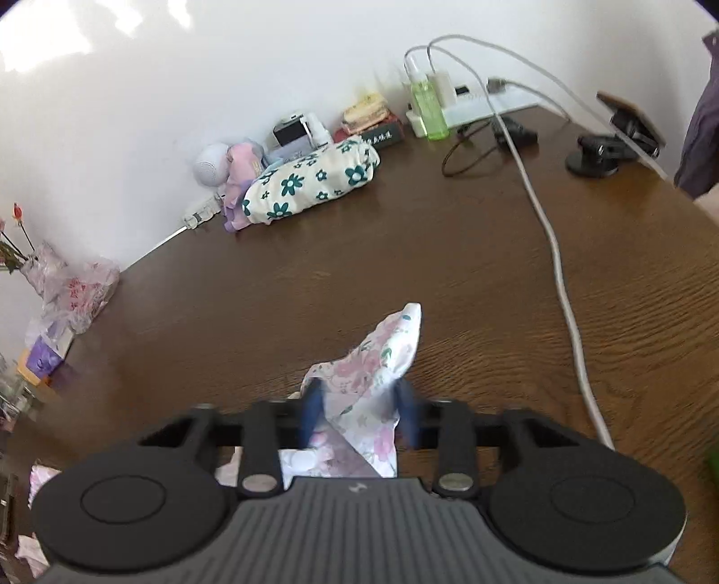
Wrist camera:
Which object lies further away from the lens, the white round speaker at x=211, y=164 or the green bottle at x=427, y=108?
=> the white round speaker
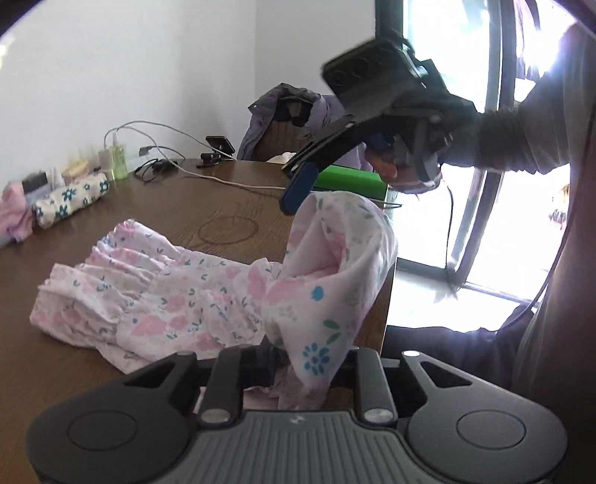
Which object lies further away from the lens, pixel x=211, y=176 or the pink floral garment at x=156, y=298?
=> pixel x=211, y=176
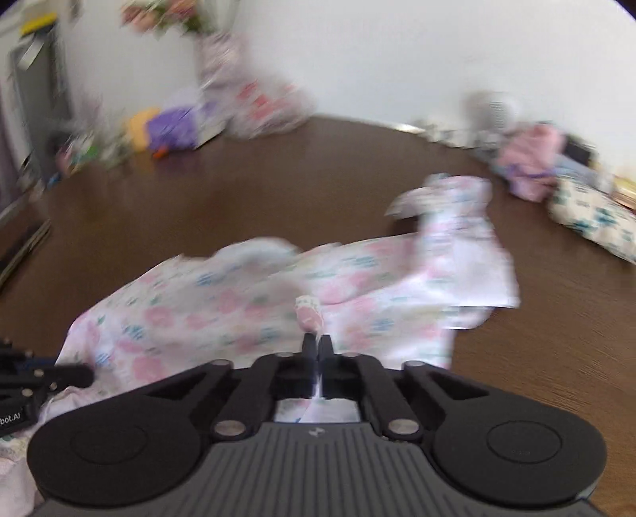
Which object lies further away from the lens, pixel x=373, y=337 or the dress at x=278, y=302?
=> the dress at x=278, y=302
